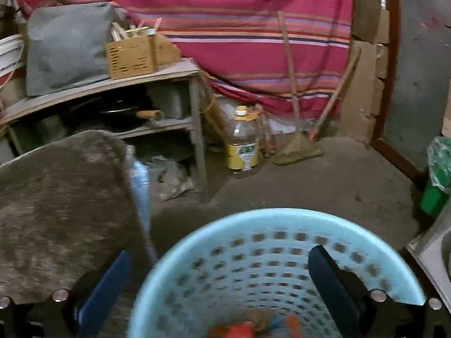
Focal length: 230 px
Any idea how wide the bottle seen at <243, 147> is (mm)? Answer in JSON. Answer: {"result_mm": 132}
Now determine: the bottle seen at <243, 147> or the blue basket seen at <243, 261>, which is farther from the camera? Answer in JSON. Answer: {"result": "bottle"}
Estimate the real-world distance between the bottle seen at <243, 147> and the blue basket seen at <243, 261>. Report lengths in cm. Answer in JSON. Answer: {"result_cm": 83.0}
